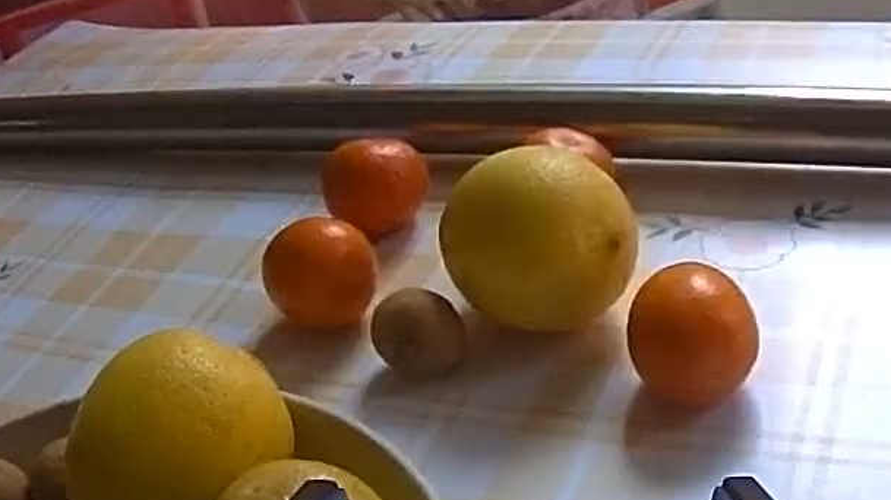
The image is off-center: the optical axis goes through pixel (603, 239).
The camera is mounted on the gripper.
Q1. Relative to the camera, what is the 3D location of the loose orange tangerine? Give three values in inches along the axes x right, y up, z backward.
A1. (1.6, -0.9, -11.1)

